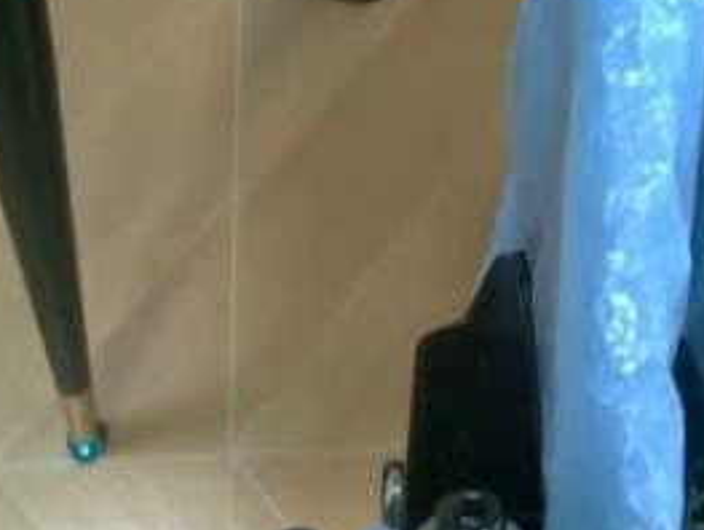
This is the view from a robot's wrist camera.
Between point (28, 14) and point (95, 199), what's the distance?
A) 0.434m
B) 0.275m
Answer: A)
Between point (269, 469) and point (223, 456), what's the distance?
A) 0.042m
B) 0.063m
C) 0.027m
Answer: A)
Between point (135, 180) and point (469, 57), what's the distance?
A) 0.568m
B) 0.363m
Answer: B)
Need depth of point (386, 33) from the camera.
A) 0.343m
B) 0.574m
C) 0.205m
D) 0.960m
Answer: D)
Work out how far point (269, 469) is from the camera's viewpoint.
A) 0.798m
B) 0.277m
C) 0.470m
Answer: A)
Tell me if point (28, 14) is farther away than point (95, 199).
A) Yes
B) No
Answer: B)
